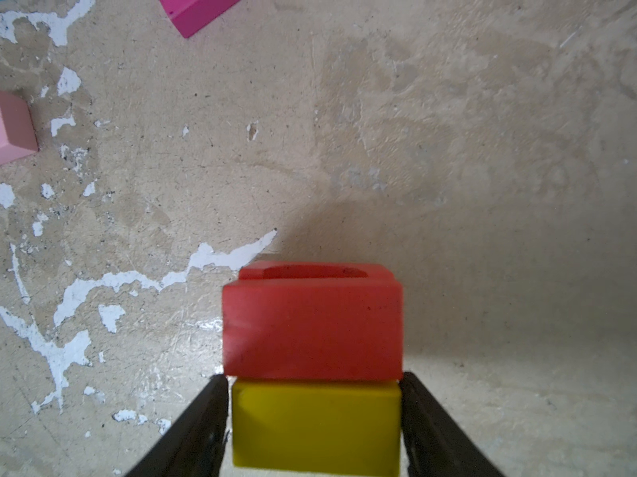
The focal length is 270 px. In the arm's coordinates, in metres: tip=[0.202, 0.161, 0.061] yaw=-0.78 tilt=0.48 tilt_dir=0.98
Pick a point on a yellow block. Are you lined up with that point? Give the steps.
Yellow block: at (302, 426)
Going straight down, the gripper lands at: (308, 390)
Error right in the picture ~ -0.001 m
Error up in the picture ~ -0.006 m
Picture right, in the arm's axes = (cos(yaw), sin(yaw)) = (cos(-0.78), sin(-0.78)) = (0.711, -0.703)
Picture up, in the arm's axes = (-sin(yaw), cos(yaw)) = (0.703, 0.711)
Move = error right * picture right + error up * picture up = -0.001 * (0.711, -0.703) + (-0.006) * (0.703, 0.711) = (-0.005, -0.004) m
Goal = tip + move = (0.202, 0.161) + (-0.005, -0.004) = (0.197, 0.157) m
Length of the move = sqrt((-0.005)**2 + (-0.004)**2) = 0.006 m
Lined up (within 0.02 m)? 0.006 < 0.02, so yes
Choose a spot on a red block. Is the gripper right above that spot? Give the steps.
Red block: at (313, 318)
Going straight down, the gripper lands at: (308, 390)
Error right in the picture ~ 0.002 m
Error up in the picture ~ 0.026 m
Picture right, in the arm's axes = (cos(yaw), sin(yaw)) = (cos(-0.78), sin(-0.78)) = (0.711, -0.703)
Picture up, in the arm's axes = (-sin(yaw), cos(yaw)) = (0.703, 0.711)
Move = error right * picture right + error up * picture up = 0.002 * (0.711, -0.703) + 0.026 * (0.703, 0.711) = (0.020, 0.017) m
Goal = tip + move = (0.202, 0.161) + (0.020, 0.017) = (0.222, 0.178) m
Length of the move = sqrt(0.020**2 + 0.017**2) = 0.026 m
Lined up (within 0.02 m)? 0.026 >= 0.02, so no
